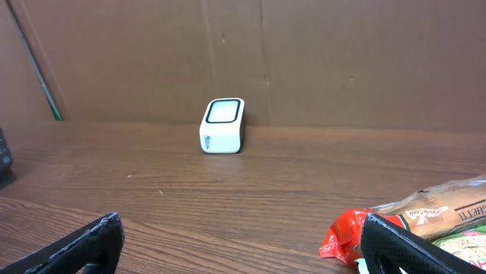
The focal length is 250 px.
Question: Distance from the jaw tips to the green packet at (465, 243) along the approach axis? No need to be exact. Tell me briefly.
Answer: 9 cm ahead.

Question: how far should the hand go to the side and up or down to be in front of the green packet at (465, 243)
No need to be exact. Tell me briefly.
Answer: The offset is 21 cm right and 11 cm down.

